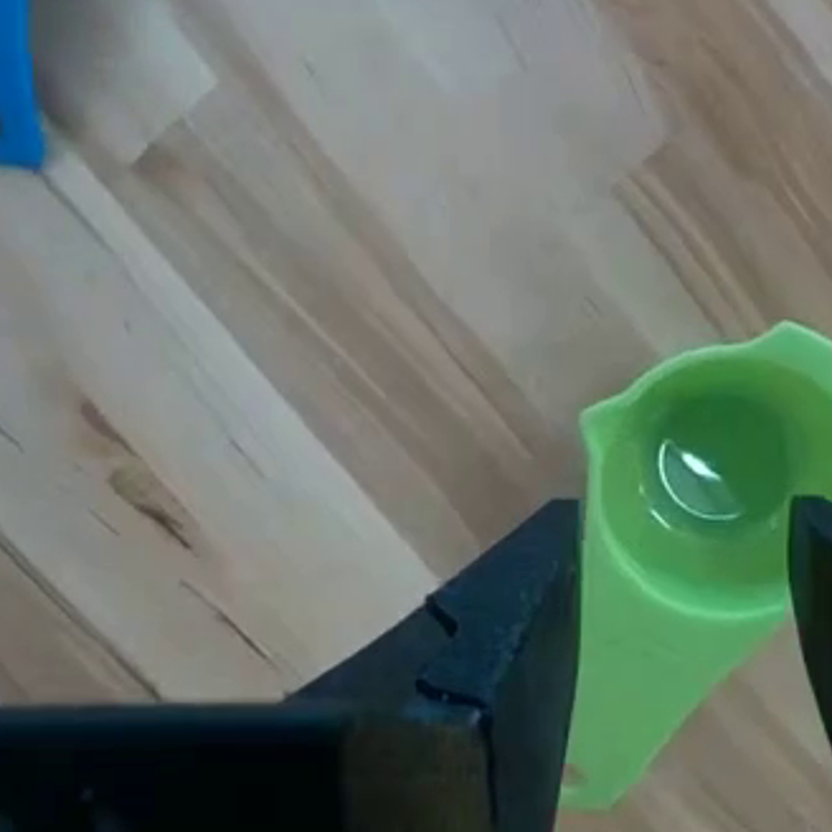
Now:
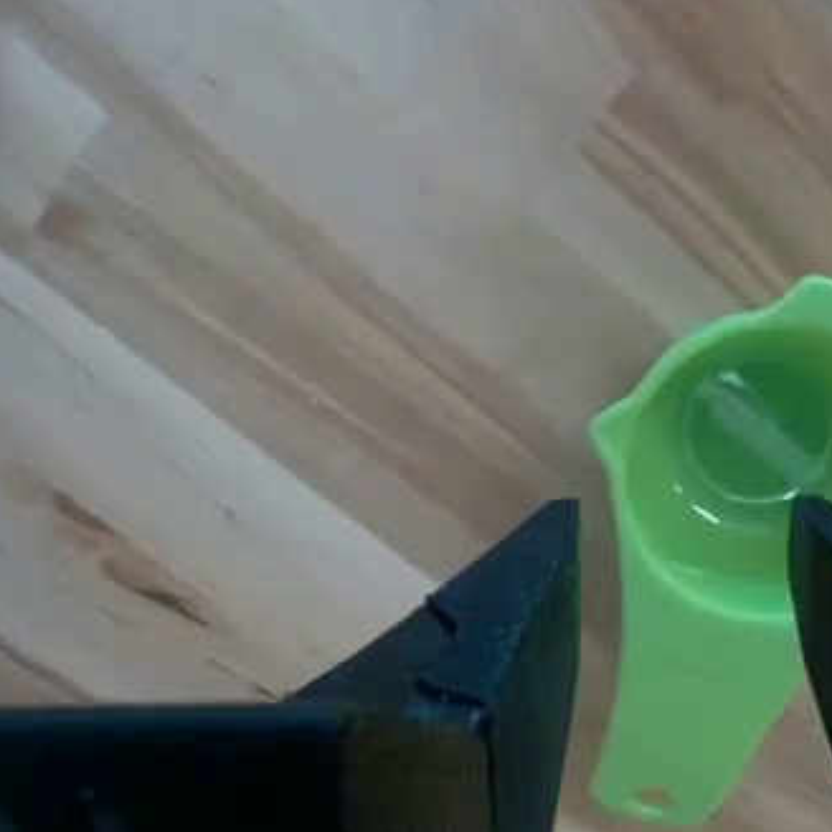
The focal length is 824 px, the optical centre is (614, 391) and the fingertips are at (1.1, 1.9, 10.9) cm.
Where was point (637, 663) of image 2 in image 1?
[588, 649]
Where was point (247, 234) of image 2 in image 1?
[313, 204]
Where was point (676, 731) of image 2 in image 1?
[605, 712]
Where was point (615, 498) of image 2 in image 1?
[589, 486]
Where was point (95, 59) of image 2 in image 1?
[219, 33]
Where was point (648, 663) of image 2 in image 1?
[596, 650]
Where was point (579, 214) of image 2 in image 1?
[600, 241]
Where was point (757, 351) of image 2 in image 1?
[729, 383]
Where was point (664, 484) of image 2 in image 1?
[631, 484]
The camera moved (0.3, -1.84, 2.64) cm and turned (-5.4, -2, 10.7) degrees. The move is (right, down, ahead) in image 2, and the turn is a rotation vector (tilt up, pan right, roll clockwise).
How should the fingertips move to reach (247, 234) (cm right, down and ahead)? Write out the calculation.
Match in image 1: (313, 204)
Lens distortion: small
Corrected for the turn = (313, 204) rotated by (5.4, 2, -10.7) degrees = (302, 182)
Shift in x = 302 − 247 = 55 px
Pixels from centre = 302 − 614 = -312 px
Depth = (focal length × move right − pixels from centre × move ahead) ÷ shift = (824 × 0.3 − (-312) × 2.64) ÷ 55 = (247.2 − (-823.68)) ÷ 55 = 1070.88 ÷ 55 = 19.5 cm
Right of the camera = (x − centre x) × depth ÷ focal length = (247 − 614) × 19.5 ÷ 824 = -8.7 cm
Down from the camera = (y − centre y) × depth ÷ focal length = (234 − 391) × 19.5 ÷ 824 = -3.7 cm
From the fingertips = (right, down, depth) − fingertips = (-8.7, -3.7, 19.5) − (1.1, 1.9, 10.9) = (-9.8, -5.6, 8.6) cm
Between the fingers? no
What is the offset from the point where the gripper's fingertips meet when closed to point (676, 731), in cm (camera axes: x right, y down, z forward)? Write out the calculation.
Match in image 1: (605, 712)
Lens distortion: small
Corrected for the turn = (605, 712) rotated by (5.4, 2, -10.7) degrees = (684, 620)
Shift in y = 620 − 731 = -111 px
Pixels from centre = 620 − 391 = 229 px
Depth = (focal length × move down − pixels from centre × move ahead) ÷ shift = (824 × (-1.84) − 229 × 2.64) ÷ (-111) = (-1516.16 − 604.56) ÷ (-111) = -2120.72 ÷ (-111) = 19.1 cm
Right of the camera = (x − centre x) × depth ÷ focal length = (676 − 614) × 19.1 ÷ 824 = 1.4 cm
Down from the camera = (y − centre y) × depth ÷ focal length = (731 − 391) × 19.1 ÷ 824 = 7.9 cm
From the fingertips = (right, down, depth) − fingertips = (1.4, 7.9, 19.1) − (1.1, 1.9, 10.9) = (0.3, 6.0, 8.2) cm
Between the fingers? no
